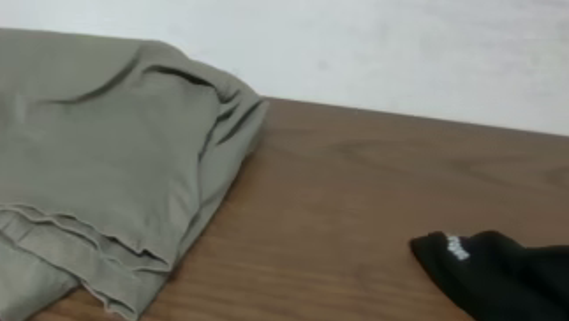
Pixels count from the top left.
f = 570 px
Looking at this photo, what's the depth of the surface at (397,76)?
24.0 in.

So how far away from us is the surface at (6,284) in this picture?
11.9 in.

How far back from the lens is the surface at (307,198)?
18.0 in.

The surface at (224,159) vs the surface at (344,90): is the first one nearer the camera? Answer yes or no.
Yes.

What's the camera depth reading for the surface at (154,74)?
19.3 in.

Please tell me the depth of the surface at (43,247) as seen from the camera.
12.5 in.

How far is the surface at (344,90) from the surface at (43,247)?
15.0 in.

